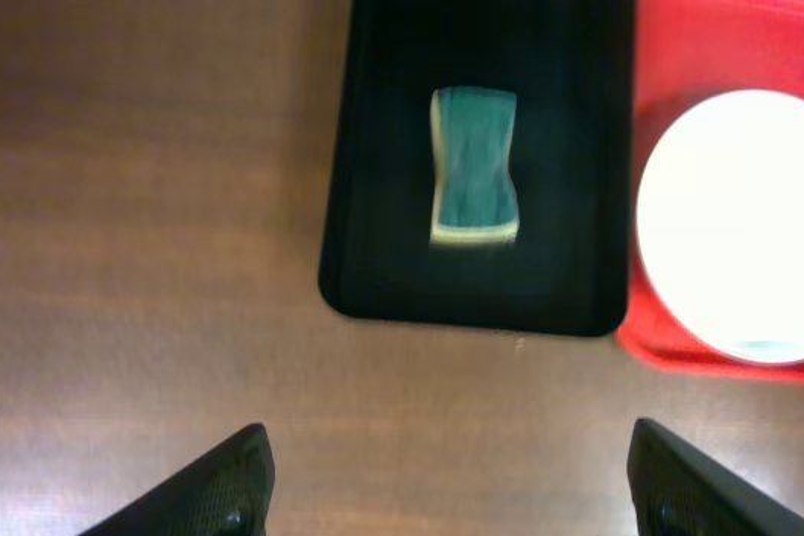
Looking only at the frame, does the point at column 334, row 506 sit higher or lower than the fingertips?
lower

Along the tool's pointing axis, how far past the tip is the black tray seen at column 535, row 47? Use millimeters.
319mm

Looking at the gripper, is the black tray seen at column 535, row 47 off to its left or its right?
right

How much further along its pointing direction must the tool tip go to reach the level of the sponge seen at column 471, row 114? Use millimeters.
253mm

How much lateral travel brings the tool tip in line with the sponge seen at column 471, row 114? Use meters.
right 0.01m

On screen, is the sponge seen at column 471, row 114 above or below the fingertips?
above

